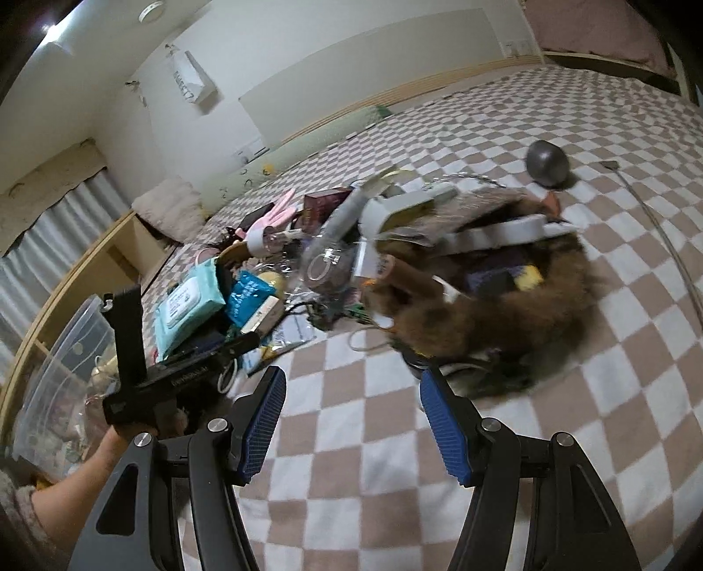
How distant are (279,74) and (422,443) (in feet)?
4.113

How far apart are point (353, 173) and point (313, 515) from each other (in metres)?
0.607

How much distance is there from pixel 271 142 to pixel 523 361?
122.9 cm

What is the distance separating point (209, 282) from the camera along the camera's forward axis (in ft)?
1.071

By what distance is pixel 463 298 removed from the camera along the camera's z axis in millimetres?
136

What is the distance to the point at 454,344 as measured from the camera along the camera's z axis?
0.129 meters

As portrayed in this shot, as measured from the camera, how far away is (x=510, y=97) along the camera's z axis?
0.500 metres

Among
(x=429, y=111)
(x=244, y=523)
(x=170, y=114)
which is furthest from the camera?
(x=170, y=114)

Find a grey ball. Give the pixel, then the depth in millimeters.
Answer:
[547,165], 217 millimeters

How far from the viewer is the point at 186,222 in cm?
96.4

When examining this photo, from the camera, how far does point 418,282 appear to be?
0.515 ft

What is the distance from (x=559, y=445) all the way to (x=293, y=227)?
0.387 meters

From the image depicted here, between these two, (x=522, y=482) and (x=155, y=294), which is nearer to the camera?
(x=522, y=482)

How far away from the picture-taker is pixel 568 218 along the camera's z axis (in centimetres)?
19.7

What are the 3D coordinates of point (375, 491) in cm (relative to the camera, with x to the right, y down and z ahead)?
(1.4, 11.7, 13.9)

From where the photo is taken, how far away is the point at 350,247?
0.861 ft

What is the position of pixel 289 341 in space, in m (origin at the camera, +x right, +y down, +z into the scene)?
(-0.066, 0.040, 0.272)

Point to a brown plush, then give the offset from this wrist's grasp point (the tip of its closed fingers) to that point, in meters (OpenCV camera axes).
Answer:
[505,316], offset (0.076, -0.029, -0.007)

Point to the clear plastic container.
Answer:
(75, 334)

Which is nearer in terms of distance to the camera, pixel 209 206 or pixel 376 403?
pixel 376 403
